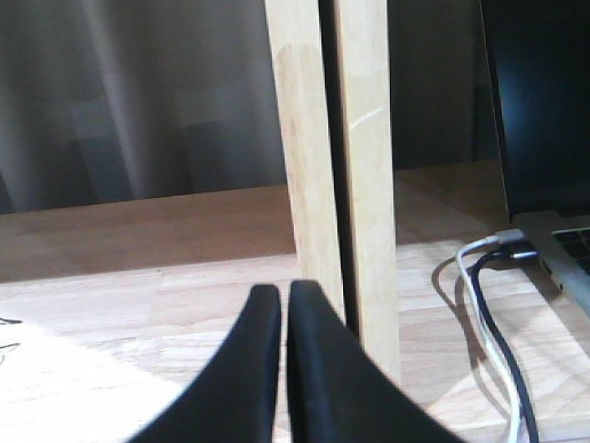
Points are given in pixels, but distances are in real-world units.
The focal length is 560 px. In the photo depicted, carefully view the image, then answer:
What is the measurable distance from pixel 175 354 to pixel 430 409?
155 mm

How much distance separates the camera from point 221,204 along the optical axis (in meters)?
0.53

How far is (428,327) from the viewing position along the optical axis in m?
0.35

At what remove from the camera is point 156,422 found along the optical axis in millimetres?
72

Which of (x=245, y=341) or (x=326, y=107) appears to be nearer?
(x=245, y=341)

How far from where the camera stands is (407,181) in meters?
0.53

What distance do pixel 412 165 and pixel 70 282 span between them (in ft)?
1.18

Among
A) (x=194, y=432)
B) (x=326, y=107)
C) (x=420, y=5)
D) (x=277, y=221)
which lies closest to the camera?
(x=194, y=432)

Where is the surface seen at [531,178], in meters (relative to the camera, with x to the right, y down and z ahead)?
(0.178, -0.033, 0.430)

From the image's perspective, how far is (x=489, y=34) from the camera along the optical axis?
1.402ft

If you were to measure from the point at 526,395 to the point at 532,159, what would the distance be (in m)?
0.20

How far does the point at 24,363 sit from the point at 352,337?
1.101 feet

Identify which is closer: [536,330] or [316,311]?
[316,311]

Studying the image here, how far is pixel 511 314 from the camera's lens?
358 mm

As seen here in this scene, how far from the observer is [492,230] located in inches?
17.37

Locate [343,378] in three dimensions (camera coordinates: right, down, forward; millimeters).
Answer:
(7, 22, 82)

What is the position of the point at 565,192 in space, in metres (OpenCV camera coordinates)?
(0.203, -0.022, 0.429)

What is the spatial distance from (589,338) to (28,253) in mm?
430

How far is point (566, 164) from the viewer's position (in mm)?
428

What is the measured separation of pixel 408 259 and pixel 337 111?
22.7 centimetres

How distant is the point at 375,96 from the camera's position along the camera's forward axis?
207mm

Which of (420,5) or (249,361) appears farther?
(420,5)

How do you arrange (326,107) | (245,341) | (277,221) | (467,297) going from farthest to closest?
(277,221)
(467,297)
(326,107)
(245,341)
